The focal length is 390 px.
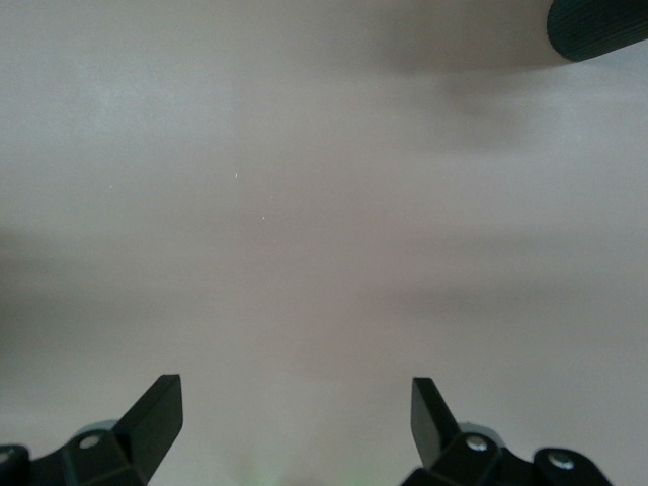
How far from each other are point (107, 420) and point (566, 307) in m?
0.73

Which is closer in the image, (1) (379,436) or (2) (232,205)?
(2) (232,205)

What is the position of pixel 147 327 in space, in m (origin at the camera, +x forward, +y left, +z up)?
(0.582, 0.268, -0.124)

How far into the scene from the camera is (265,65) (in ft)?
1.64

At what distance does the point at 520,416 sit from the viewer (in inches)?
24.49

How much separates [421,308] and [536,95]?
327 millimetres

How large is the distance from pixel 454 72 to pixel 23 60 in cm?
55.1

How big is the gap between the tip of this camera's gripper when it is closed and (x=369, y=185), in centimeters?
40.4

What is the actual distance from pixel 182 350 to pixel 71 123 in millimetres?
352

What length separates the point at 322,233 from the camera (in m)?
0.55

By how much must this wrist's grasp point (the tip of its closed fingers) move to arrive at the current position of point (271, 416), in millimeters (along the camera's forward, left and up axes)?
(456, 76, -213)

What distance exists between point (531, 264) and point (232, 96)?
47.7cm

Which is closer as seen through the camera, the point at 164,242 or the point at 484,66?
the point at 484,66

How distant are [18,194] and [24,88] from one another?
0.14m

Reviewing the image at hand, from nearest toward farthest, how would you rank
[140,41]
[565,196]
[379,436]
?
1. [140,41]
2. [565,196]
3. [379,436]

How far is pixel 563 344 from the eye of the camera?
0.59 m

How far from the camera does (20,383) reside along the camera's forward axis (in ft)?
1.98

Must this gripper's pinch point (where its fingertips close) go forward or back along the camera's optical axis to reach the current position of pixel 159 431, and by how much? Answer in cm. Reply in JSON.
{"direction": "back", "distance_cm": 3.4}

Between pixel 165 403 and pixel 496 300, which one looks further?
pixel 496 300

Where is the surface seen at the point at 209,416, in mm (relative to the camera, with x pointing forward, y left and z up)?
(619, 187, -274)

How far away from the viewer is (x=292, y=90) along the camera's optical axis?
50.7 cm

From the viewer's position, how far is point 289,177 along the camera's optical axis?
53.3 cm

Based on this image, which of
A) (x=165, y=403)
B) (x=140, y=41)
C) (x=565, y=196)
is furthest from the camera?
(x=565, y=196)

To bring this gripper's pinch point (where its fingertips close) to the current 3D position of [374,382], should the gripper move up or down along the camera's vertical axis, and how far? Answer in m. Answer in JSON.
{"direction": "down", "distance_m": 0.154}

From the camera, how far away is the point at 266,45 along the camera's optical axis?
1.620 ft

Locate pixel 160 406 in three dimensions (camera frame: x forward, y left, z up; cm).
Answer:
(13.0, 5.5, -5.4)

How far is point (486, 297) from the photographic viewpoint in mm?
574
